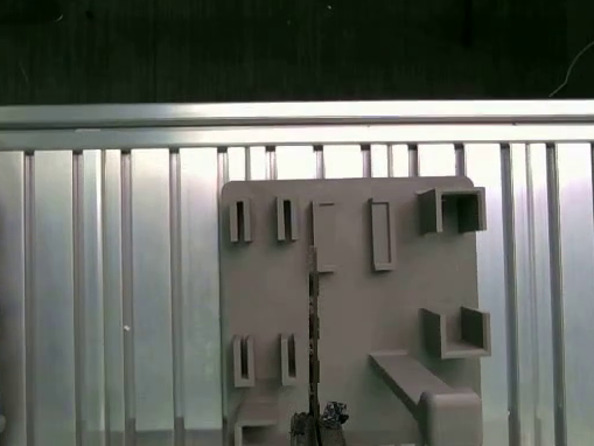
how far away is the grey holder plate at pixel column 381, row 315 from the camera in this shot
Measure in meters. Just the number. 0.37
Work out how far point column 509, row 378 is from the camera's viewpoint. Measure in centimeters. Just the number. 38
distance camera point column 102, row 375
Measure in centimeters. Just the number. 36
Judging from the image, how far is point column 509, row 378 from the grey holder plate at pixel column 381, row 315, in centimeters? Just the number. 12
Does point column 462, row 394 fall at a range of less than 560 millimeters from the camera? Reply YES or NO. YES
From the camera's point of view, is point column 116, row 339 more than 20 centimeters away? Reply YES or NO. YES
